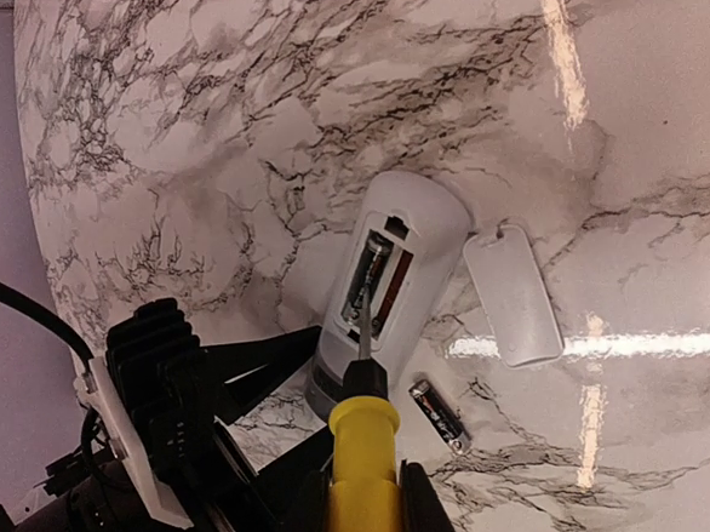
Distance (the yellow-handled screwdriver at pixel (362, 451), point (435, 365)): 10.9 centimetres
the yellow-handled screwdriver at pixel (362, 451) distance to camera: 8.9 centimetres
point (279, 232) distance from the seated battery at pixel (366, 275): 7.0 centimetres
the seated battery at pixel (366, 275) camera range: 17.6 centimetres
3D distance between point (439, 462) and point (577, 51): 20.4 centimetres
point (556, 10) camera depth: 12.2 centimetres
